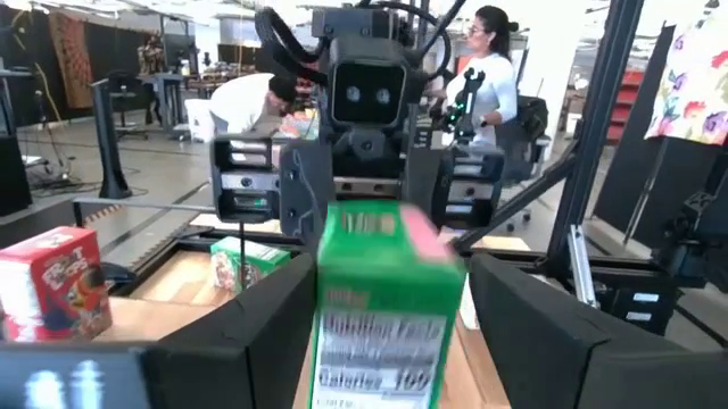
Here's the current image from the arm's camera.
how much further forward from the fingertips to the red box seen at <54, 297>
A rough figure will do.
20 centimetres
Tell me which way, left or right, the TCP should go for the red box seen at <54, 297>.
left
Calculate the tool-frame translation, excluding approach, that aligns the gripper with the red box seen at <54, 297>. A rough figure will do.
left: 31 centimetres, then down: 15 centimetres
